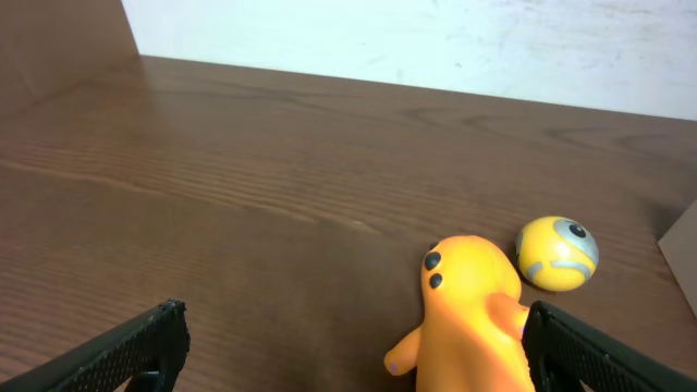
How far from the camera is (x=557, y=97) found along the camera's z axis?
1.809 ft

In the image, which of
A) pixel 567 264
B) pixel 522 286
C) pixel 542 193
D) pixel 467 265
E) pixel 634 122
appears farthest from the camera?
pixel 634 122

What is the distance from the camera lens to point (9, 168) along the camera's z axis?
38.7 cm

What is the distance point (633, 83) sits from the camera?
20.30 inches

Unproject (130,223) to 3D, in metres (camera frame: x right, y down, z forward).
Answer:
(-0.206, 0.025, 0.328)

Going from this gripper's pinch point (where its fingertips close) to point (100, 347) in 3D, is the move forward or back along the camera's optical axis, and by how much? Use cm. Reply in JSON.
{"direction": "back", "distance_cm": 2.7}

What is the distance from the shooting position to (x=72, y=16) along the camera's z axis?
1.779 ft

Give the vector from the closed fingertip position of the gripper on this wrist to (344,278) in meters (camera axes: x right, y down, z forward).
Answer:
(-0.004, 0.033, 0.194)

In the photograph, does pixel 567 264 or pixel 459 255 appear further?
pixel 567 264

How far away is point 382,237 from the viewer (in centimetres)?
32.5

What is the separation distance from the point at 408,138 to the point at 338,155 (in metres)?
0.100

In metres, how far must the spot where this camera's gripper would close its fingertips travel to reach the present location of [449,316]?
0.129

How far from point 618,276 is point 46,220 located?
1.692 ft

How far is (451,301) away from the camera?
21.1 cm

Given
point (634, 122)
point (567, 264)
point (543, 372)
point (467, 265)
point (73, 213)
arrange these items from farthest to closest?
point (634, 122)
point (73, 213)
point (567, 264)
point (467, 265)
point (543, 372)

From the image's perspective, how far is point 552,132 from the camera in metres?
0.488

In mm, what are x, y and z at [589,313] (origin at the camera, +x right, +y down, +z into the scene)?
(184, 90, 270)

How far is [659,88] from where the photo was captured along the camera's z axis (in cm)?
51.3

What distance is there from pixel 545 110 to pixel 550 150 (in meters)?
0.122

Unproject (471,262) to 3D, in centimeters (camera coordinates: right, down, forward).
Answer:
(7.6, 4.2, 22.4)

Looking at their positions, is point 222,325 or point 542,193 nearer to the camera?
point 222,325

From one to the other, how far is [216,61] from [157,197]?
0.386m

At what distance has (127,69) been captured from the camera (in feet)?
2.027

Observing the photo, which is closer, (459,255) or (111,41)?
(459,255)

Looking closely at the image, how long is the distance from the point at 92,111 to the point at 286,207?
0.359 metres

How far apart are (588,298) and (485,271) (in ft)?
0.417

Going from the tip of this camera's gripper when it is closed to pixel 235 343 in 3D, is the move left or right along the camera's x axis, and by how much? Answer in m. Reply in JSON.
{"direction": "left", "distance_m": 0.079}
